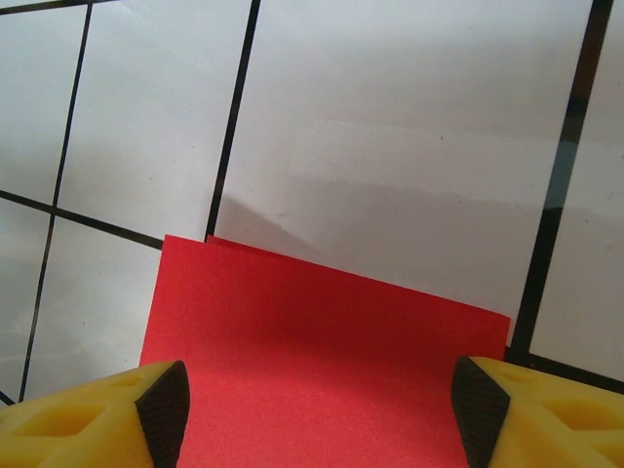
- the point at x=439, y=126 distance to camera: 3.9 inches
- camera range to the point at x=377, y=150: 4.2 inches
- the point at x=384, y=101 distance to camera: 4.2 inches
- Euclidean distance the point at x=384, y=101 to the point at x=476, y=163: 1.2 inches
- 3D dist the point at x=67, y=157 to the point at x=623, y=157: 8.2 inches
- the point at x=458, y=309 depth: 3.7 inches
